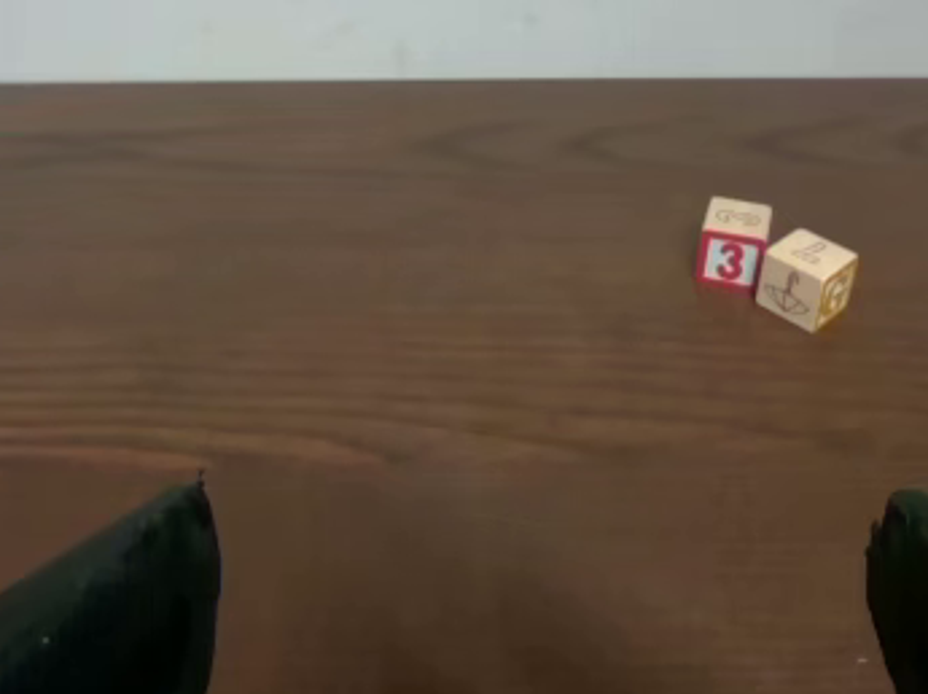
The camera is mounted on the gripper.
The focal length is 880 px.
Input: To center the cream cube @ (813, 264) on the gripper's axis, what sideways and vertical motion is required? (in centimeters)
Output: Right 11.4 centimeters, down 10.7 centimeters.
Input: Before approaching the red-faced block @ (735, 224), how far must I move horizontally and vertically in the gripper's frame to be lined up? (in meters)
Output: Right 0.086 meters, down 0.103 meters.
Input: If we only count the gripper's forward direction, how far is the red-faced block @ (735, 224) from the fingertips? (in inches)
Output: 11.3 inches.
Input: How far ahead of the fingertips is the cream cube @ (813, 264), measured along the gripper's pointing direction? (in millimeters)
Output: 257 millimeters.
